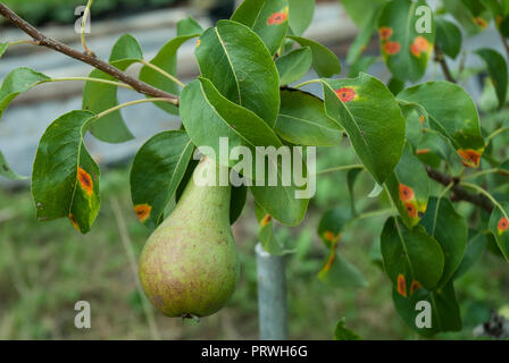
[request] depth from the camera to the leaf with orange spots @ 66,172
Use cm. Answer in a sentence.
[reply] From where the picture was taken, the leaf with orange spots @ 66,172 is about 55.9 cm away.
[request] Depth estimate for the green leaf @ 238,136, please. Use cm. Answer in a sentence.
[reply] The camera is separated from the green leaf @ 238,136 by 51.6 cm.
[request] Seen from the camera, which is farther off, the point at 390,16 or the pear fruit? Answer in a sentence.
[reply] Checking the point at 390,16 against the pear fruit, the farther from the camera turns out to be the point at 390,16.
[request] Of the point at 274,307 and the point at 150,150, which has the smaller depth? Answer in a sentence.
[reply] Between the point at 150,150 and the point at 274,307, the nearer to the camera turns out to be the point at 150,150.
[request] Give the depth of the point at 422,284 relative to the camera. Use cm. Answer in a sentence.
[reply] The point at 422,284 sits 63.5 cm from the camera.
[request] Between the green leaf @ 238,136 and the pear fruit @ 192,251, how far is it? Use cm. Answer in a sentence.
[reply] Measured point to point, the pear fruit @ 192,251 and the green leaf @ 238,136 are 7.8 cm apart.
